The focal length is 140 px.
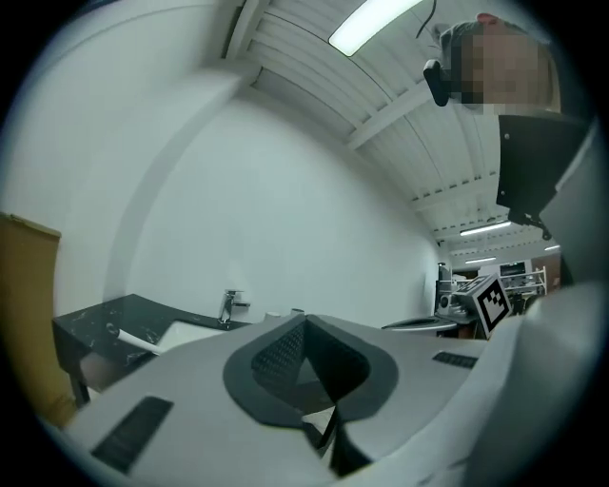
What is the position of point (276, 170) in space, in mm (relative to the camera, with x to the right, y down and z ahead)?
(-234, -603, 1094)

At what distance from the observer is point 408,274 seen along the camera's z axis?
2.09m

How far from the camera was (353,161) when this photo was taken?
5.664ft

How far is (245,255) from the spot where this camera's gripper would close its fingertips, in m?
0.87

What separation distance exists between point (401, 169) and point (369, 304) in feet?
7.51

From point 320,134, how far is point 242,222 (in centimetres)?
143.0

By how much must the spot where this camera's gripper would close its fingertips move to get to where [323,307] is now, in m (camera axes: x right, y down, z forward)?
(0.144, 0.482, 1.027)

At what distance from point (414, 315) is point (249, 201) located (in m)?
3.12

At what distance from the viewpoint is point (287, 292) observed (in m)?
1.00

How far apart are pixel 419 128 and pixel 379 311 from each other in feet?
8.19

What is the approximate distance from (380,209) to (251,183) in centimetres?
170.3

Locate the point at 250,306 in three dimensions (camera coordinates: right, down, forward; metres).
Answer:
(-0.349, 0.407, 0.852)

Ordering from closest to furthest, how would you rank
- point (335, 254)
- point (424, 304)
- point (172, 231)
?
point (172, 231) → point (335, 254) → point (424, 304)

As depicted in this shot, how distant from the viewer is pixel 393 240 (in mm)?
1939

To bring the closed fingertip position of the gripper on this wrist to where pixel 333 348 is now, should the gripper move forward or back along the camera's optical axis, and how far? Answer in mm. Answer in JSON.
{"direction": "back", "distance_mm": 37}

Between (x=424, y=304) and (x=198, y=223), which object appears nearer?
(x=198, y=223)

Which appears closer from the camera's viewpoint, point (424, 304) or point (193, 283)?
point (193, 283)

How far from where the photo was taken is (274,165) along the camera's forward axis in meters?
1.09

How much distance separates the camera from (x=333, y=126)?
1627 millimetres

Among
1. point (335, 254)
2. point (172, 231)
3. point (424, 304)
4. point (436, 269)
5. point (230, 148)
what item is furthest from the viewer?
point (436, 269)

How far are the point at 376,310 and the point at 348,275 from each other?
664 millimetres

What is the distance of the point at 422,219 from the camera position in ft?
9.71

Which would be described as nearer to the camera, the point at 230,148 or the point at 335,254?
the point at 230,148

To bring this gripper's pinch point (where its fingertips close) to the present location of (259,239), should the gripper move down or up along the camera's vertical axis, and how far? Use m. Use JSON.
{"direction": "up", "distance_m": 0.085}

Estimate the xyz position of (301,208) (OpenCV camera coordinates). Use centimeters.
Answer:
(-3.1, -29.1, 116.6)

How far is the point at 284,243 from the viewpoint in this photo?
1.05 metres

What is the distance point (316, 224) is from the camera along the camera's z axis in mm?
1226
